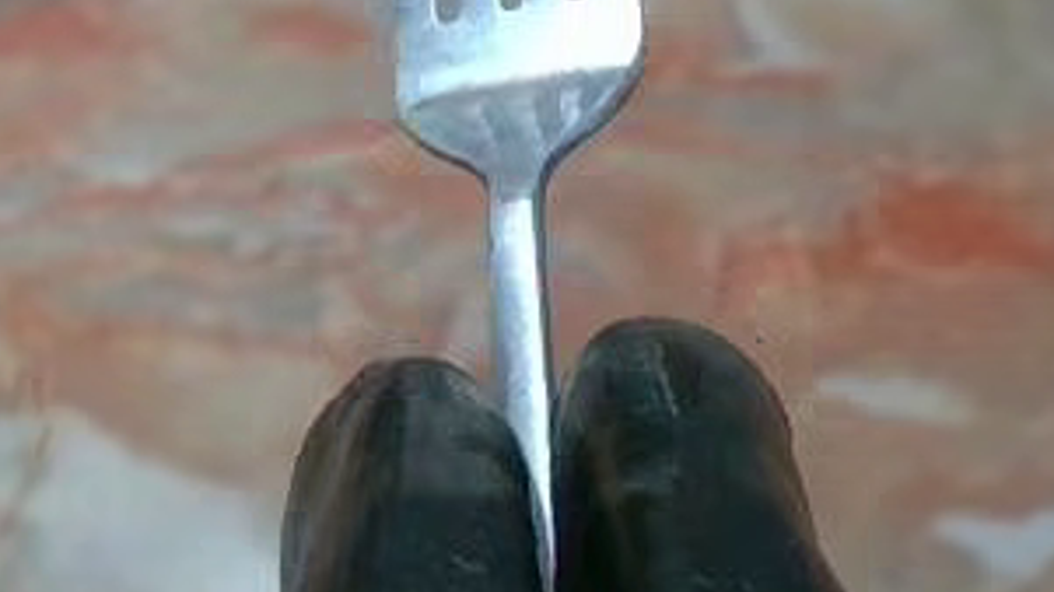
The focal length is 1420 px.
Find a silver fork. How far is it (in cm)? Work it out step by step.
Location: (516, 78)
Endpoints: (402, 112), (628, 90)
Size in the image = √((628 − 402)² + (112 − 90)²) = 227 px
Actual size ≈ 2.1 cm
Distance = focal length × actual size / size in the image = 1420 × 2.1 / 227 = 13.1 cm
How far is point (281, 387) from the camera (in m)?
0.214
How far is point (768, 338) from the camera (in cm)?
22.0
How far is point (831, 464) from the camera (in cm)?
20.0
